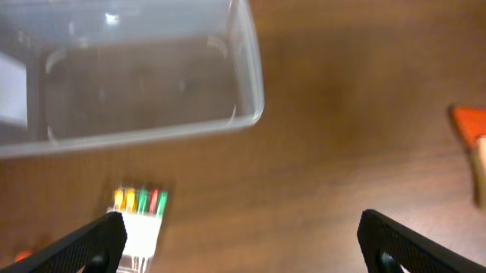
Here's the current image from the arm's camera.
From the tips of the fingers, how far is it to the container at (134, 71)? Looks like 14.0 in.
